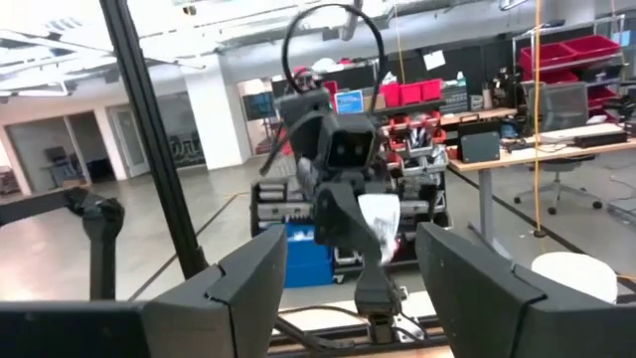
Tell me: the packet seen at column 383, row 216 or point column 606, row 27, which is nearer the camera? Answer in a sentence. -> Between the packet seen at column 383, row 216 and point column 606, row 27, the one more in the foreground is the packet seen at column 383, row 216.
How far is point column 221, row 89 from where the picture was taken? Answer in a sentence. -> Judging by eye, point column 221, row 89 is 17.6 ft from the camera.
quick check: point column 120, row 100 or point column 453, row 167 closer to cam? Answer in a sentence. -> Comparing point column 120, row 100 with point column 453, row 167, the nearer to the camera is point column 453, row 167.
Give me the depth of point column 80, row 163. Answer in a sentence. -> The image puts point column 80, row 163 at a depth of 16.7 ft.
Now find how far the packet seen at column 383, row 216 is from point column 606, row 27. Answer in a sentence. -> The vector from point column 606, row 27 to the packet seen at column 383, row 216 has a length of 19.5 ft.
